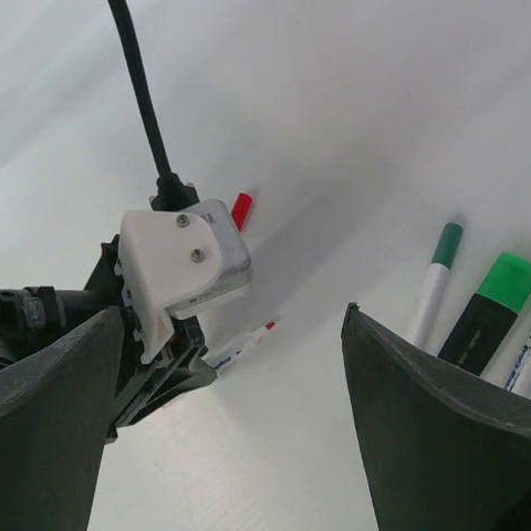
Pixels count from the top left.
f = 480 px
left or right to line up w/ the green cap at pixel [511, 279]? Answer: Right for the green cap at pixel [511, 279].
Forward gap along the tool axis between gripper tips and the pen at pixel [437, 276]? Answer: 11cm in the pointing direction.
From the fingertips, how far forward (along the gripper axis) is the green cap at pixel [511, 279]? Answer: Around 9cm to go.
